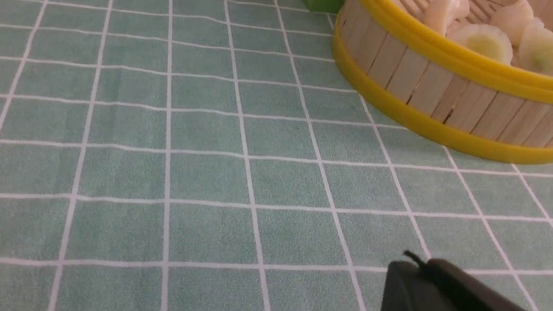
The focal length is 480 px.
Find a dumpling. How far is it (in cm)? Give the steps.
Pixel: (484, 39)
Edge pixels: (460, 27), (512, 52)
Apparent size = √((512 − 460)² + (52 − 27)²) = 58 px
True size ≈ 4.0 cm
Distance from the camera = focal length × true size ÷ apparent size = 480 × 4.0 ÷ 58 = 33.1 cm
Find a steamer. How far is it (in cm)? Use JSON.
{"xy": [420, 75], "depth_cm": 31.8}
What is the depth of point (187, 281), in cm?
22.7
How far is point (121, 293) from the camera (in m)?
0.22
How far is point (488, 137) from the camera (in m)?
0.32
